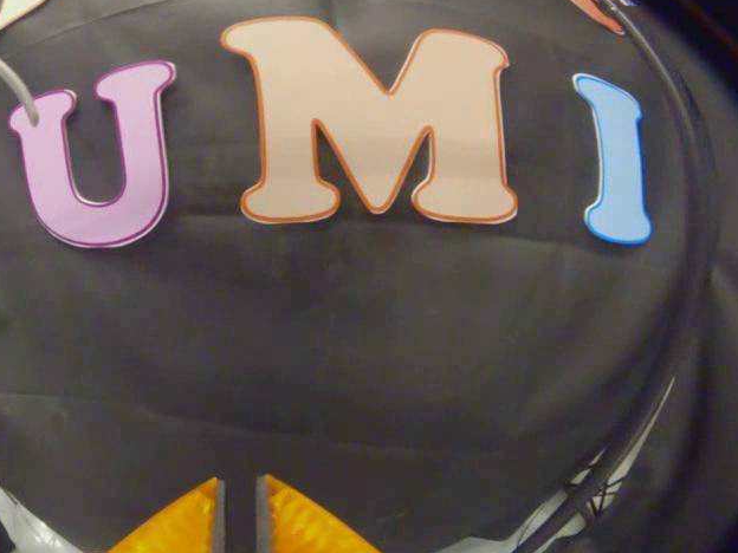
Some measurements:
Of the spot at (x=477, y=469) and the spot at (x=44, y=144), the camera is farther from the spot at (x=477, y=469).
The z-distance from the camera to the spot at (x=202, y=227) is 17.4 inches.
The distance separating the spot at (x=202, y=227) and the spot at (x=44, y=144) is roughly 11.5 inches.
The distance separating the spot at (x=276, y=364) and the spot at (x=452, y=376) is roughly 10.4 inches.
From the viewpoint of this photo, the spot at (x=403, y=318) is 20.3 inches away.
